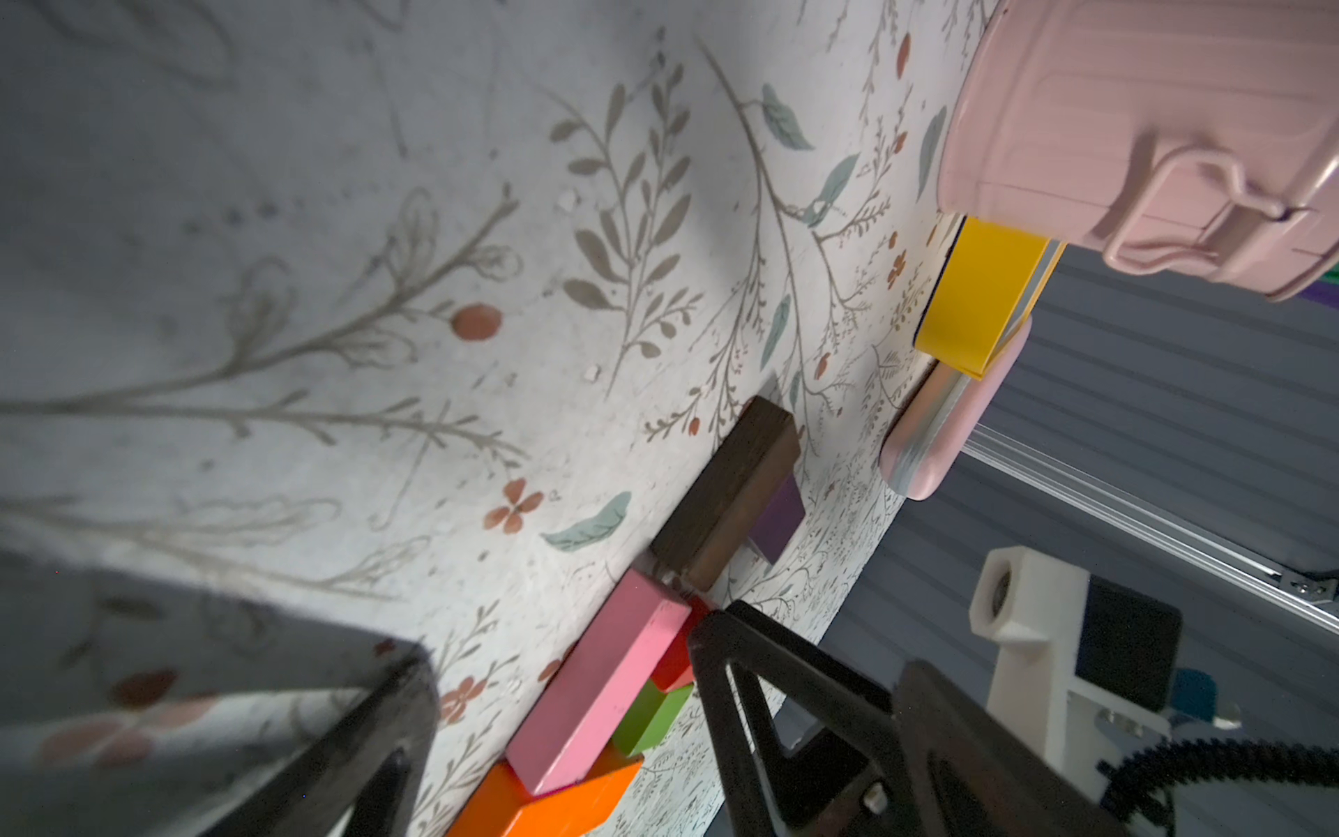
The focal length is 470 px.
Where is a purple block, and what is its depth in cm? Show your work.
Position in the image: (774, 530)
Opposite edges: (759, 553), (799, 489)
Apparent size = √((799 - 759)² + (553 - 489)²) = 75 px
Real size ≈ 3.0 cm
Distance = focal length · real size / apparent size = 470 · 3.0 / 75 = 18.8 cm
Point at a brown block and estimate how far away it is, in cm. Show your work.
Position in the image: (694, 545)
Opposite edges: (677, 571), (788, 412)
Apparent size = √((788 - 677)² + (571 - 412)²) = 194 px
Real size ≈ 5.9 cm
Distance = focal length · real size / apparent size = 470 · 5.9 / 194 = 14.3 cm
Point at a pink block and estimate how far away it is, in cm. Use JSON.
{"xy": [560, 739], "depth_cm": 13.2}
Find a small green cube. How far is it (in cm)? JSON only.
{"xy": [653, 713], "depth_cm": 17.8}
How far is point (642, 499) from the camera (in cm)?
13.2
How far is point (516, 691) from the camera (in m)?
0.127
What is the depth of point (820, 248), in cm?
14.7
